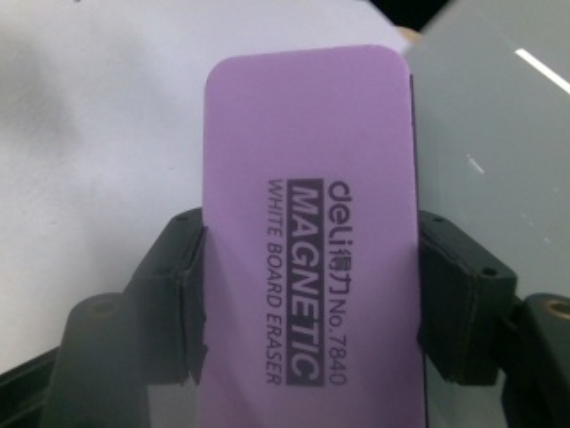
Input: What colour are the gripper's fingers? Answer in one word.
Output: Black
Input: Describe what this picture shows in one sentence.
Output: A purple Deli magnetic whiteboard eraser is held between the two dark fingers of a gripper, with a white surface and a grey surface behind it.
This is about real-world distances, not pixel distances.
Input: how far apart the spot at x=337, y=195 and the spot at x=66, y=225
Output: Around 132 millimeters.
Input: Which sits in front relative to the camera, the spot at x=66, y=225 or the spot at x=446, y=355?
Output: The spot at x=446, y=355.
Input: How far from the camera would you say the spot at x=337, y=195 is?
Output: Around 76 millimeters.
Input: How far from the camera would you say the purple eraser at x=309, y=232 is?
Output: Around 76 millimeters.
